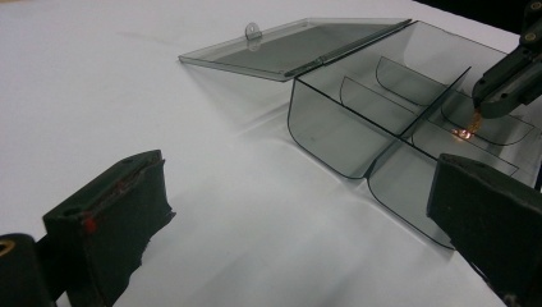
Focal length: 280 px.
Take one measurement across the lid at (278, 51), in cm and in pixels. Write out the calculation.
Physical size ≈ 15.8 cm
Edges: (182, 60), (369, 43)
Size in the image = √((369 − 182)² + (60 − 43)²) = 188 px
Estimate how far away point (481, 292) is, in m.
0.130
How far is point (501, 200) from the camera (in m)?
0.064
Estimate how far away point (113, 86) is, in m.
0.209
